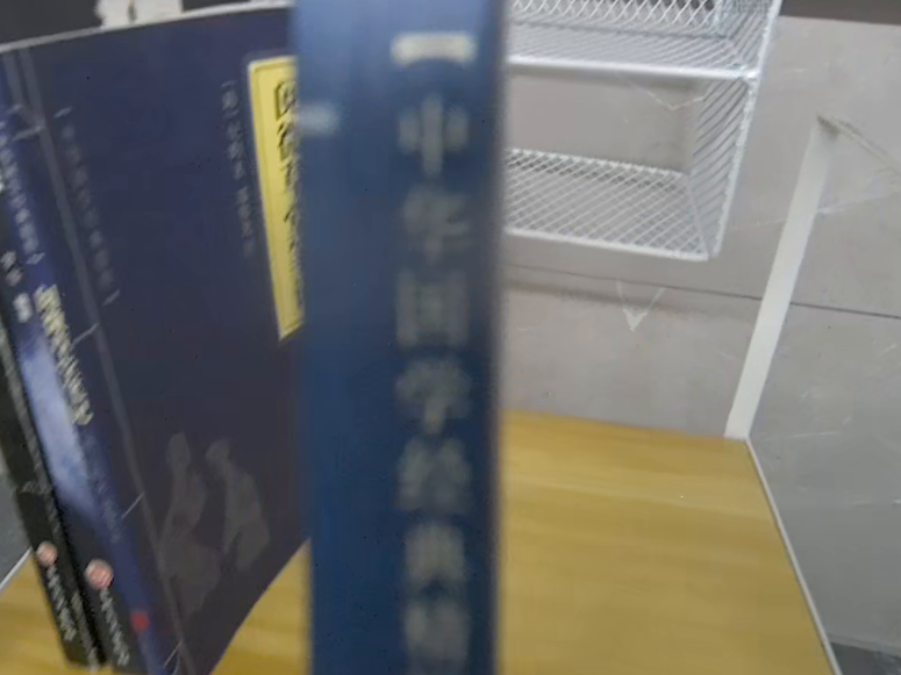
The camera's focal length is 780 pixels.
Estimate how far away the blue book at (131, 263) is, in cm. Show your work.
Physical size ≈ 16.6 cm
Edges: (125, 28), (141, 650)
Size in pixels = sqrt((141 - 125)^2 + (650 - 28)^2) = 622 px
Depth = focal length * physical size / size in pixels = 780 * 16.6 / 622 = 20.8 cm
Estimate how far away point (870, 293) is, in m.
0.486
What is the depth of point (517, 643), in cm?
26.9
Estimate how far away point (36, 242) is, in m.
0.188
